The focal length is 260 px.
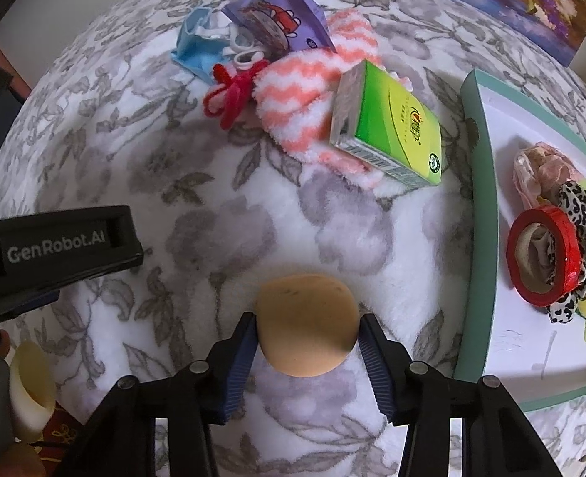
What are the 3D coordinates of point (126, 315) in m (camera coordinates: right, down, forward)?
(-0.107, 0.047, 0.132)

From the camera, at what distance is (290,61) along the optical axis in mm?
119

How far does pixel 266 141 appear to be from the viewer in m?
0.15

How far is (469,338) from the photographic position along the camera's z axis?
0.10 metres

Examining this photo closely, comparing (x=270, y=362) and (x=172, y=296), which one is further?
(x=172, y=296)

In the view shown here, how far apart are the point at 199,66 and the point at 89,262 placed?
0.17 meters

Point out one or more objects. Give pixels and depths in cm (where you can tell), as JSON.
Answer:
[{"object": "blanket", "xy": [218, 216], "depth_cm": 14.2}, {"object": "box", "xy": [385, 128], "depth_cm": 10.1}, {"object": "sock", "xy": [302, 99], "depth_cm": 12.2}, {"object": "tape roll", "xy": [545, 253]}, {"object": "tray", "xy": [480, 216], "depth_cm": 12.0}, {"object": "tan sponge", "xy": [308, 324], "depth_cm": 10.2}]

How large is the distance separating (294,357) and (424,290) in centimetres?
7.9

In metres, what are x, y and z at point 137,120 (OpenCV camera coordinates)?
(-0.130, -0.100, 0.168)

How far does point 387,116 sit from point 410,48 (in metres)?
0.15

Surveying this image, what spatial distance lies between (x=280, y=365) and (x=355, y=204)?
0.302 ft

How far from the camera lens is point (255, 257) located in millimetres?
135

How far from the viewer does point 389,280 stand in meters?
0.13

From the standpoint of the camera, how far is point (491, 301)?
9.3cm

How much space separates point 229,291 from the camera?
0.13 metres

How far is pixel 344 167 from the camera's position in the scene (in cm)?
13.3

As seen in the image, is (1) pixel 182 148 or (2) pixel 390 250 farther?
(1) pixel 182 148
